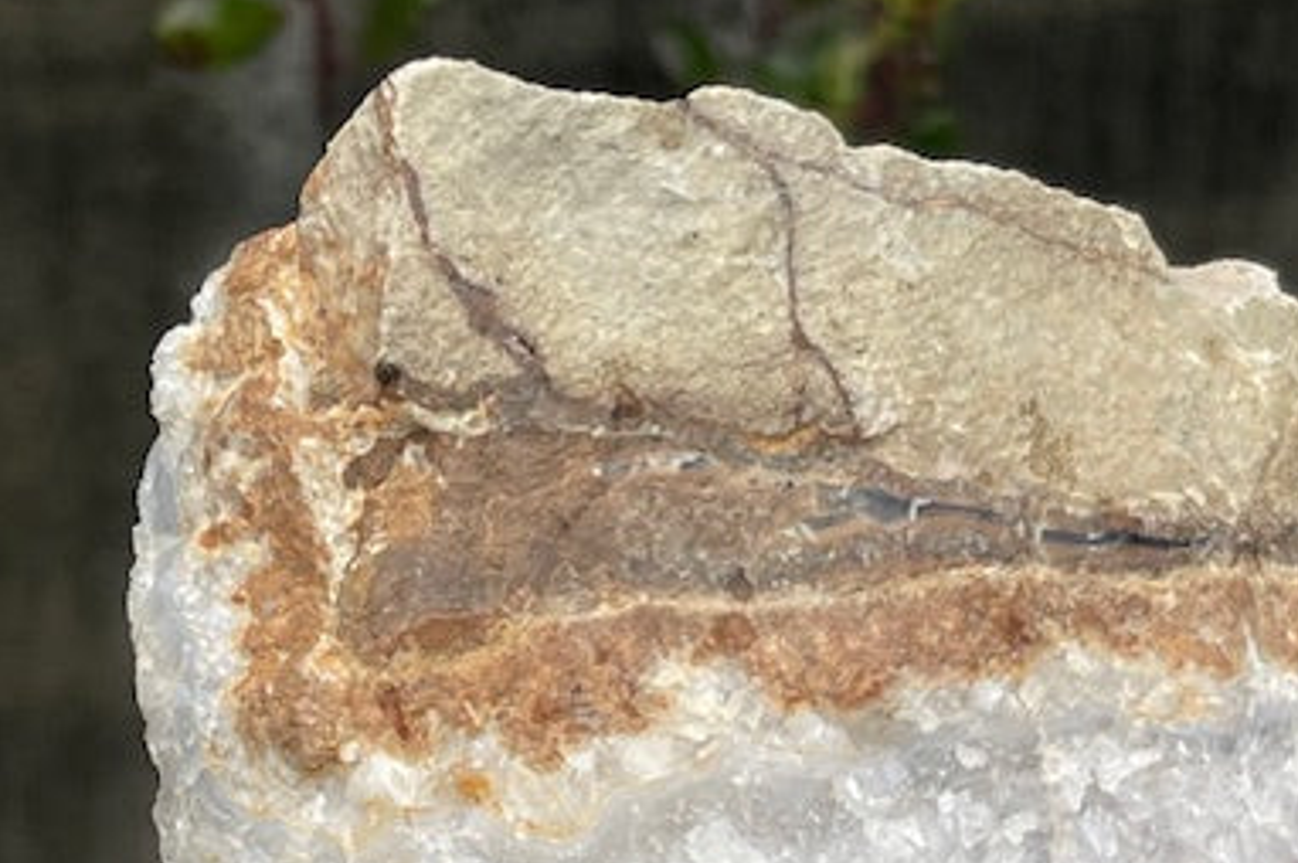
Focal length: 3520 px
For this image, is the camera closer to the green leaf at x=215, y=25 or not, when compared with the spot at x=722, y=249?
No
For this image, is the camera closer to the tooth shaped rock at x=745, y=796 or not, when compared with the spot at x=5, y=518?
Yes
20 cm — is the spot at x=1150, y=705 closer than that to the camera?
No
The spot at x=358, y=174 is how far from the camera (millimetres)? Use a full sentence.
Along the camera's viewing axis, the spot at x=358, y=174 is 309 mm out.
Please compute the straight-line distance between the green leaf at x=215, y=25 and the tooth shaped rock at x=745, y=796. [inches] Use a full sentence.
The real-world distance between the green leaf at x=215, y=25 and the tooth shaped rock at x=745, y=796 is approximately 5.5 in.
